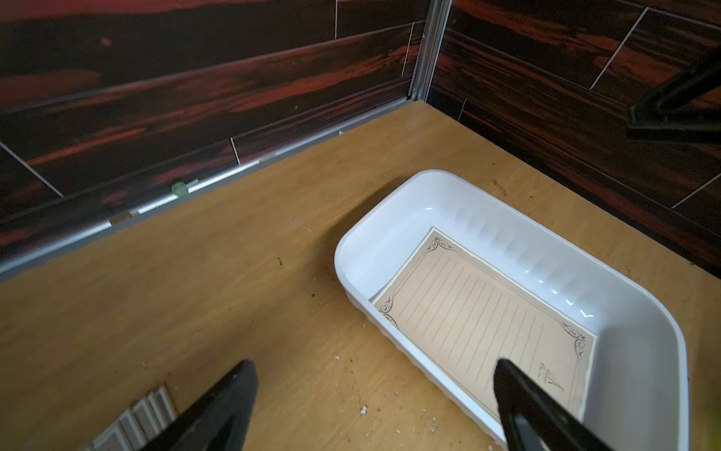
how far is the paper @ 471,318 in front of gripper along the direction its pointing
about 177 mm

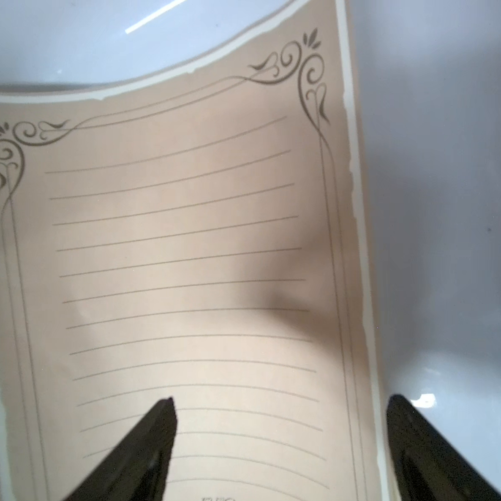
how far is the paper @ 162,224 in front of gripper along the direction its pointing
about 65 mm

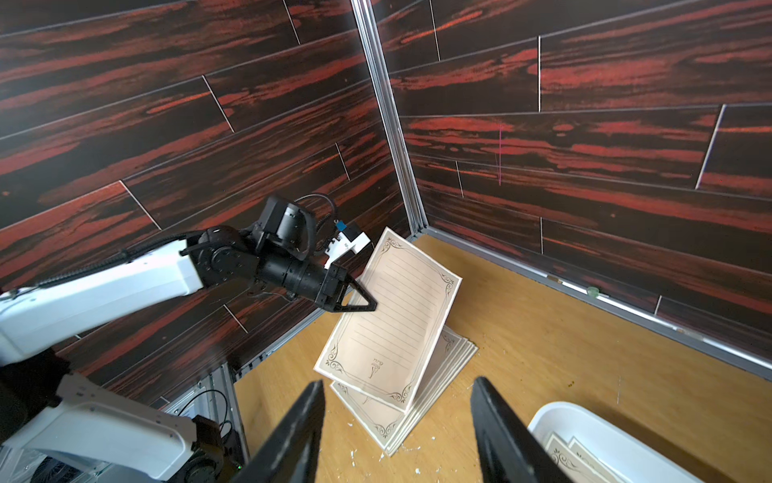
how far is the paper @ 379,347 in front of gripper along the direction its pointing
about 274 mm

